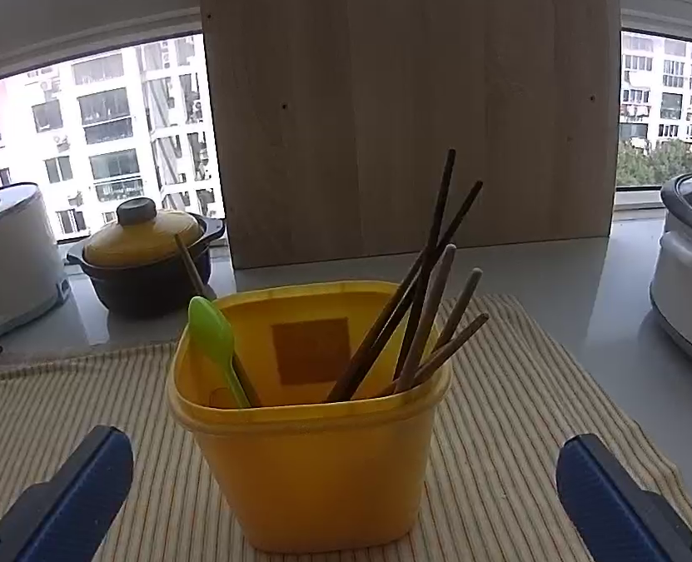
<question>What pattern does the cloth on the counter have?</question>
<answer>The cloth has a pattern of thin stripes.</answer>
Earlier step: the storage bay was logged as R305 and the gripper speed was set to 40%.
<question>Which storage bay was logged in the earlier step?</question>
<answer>Bay R305</answer>
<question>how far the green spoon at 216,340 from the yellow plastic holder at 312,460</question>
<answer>0.089 metres</answer>
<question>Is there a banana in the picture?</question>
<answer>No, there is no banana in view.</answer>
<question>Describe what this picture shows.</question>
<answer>A yellow plastic container holding chopsticks and a spoon sits on a striped cloth between two gripper fingers, with a pot, white appliances and a wooden board behind it.</answer>
